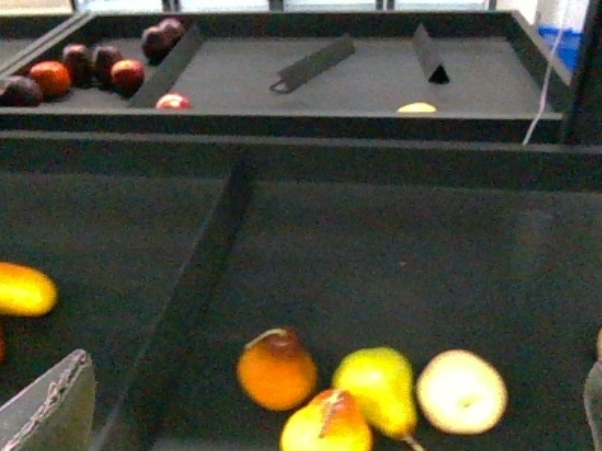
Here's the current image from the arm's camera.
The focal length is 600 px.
> What's the z-distance of the pears at column 328, row 436 from the camera?
[A] 50 cm
[B] 97 cm
[C] 188 cm
[A] 50 cm
> Find the distance between point column 599, row 59 and the camera.
[A] 28 cm
[B] 91 cm
[C] 50 cm
[B] 91 cm
> How far does the camera sit from point column 417, row 374?
[A] 91 cm
[B] 62 cm
[C] 133 cm
[D] 43 cm
[B] 62 cm
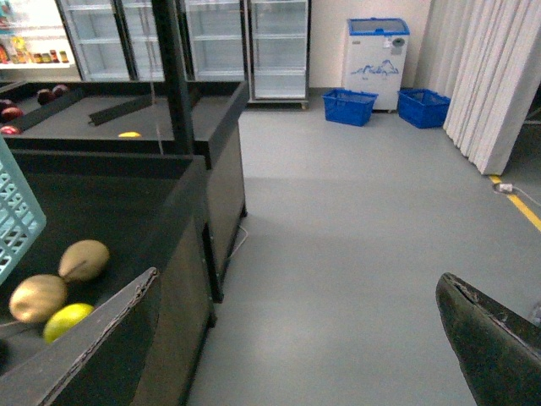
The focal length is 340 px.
> What's the z-distance of point column 48, row 375 from the camera?
[A] 6 cm
[B] 11 cm
[C] 3 cm
[D] 19 cm
[A] 6 cm
> Find the distance between point column 165, row 46 and the camera.
[A] 296 cm
[B] 155 cm
[C] 81 cm
[C] 81 cm
> How far does the camera sit from point column 6, row 200?
[A] 168 cm
[B] 329 cm
[C] 44 cm
[D] 86 cm
[C] 44 cm
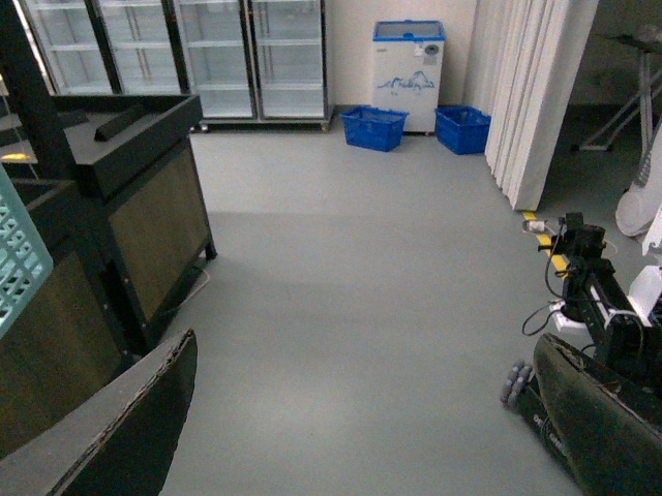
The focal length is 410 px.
> What's the z-distance of point column 639, row 462 from the camera?
[A] 5 cm
[B] 7 cm
[C] 11 cm
[B] 7 cm
> Find the distance between point column 83, row 409 and the camera.
[A] 7 cm
[B] 4 cm
[C] 13 cm
[A] 7 cm
> How far does the camera sit from point column 24, row 237?
[A] 28 cm
[B] 15 cm
[C] 51 cm
[C] 51 cm
